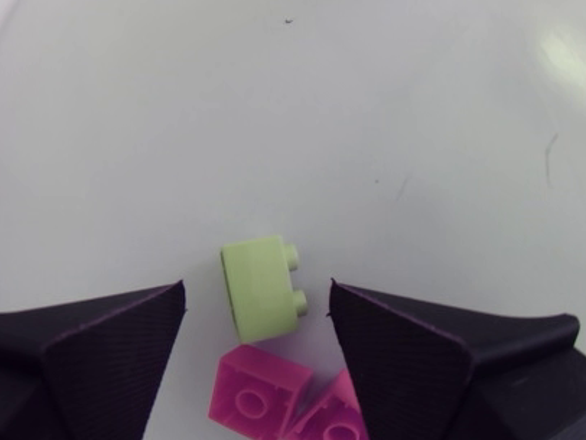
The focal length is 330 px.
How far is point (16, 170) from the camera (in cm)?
24.2
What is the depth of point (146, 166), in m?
0.162
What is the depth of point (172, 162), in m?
0.154
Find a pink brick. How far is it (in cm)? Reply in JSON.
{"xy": [261, 381], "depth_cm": 10.7}
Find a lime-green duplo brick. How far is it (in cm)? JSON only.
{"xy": [261, 258], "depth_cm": 9.7}
